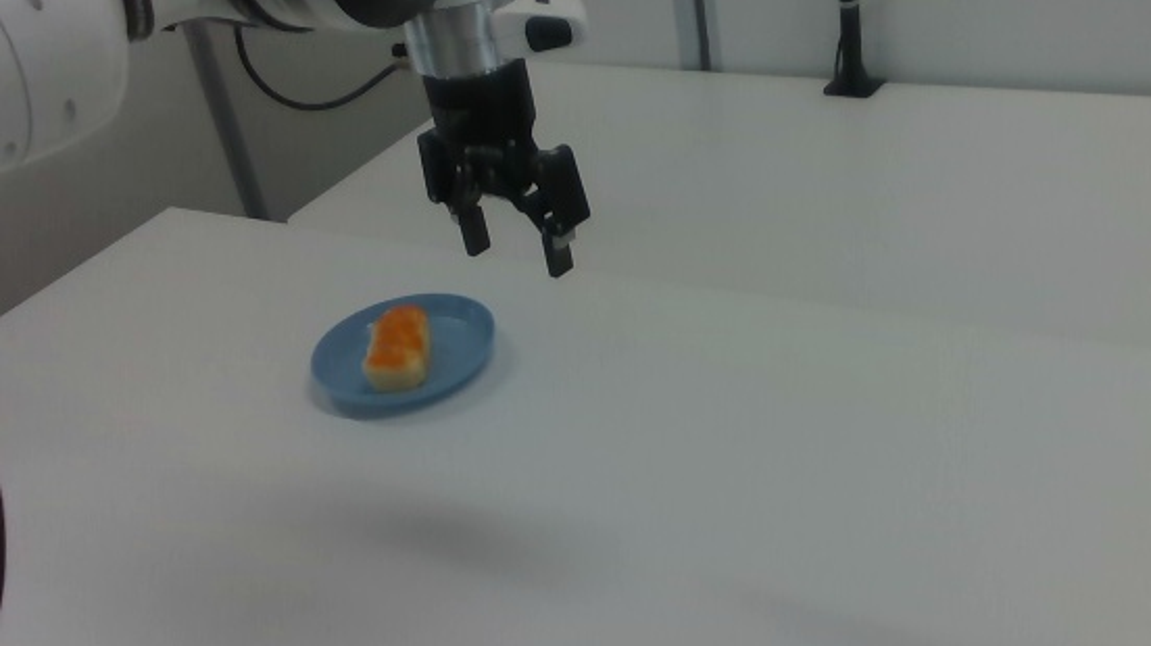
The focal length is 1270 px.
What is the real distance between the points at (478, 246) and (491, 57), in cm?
19.2
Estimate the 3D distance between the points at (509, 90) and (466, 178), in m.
0.087
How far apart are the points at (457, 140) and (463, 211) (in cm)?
10.0
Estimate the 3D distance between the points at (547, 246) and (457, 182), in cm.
8.9
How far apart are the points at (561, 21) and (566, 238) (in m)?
0.163
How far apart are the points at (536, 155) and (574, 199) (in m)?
0.043
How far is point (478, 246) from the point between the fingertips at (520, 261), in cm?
4.4
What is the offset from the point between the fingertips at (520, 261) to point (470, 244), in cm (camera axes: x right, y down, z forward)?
-4.2, -1.4, 1.4
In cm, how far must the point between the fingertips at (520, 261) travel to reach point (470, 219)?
5.4
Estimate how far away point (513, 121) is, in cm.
91.0
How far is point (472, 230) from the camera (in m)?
1.011
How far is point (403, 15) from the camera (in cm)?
79.9
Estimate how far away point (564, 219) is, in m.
0.920
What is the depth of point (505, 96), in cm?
89.9
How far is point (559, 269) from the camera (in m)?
0.961
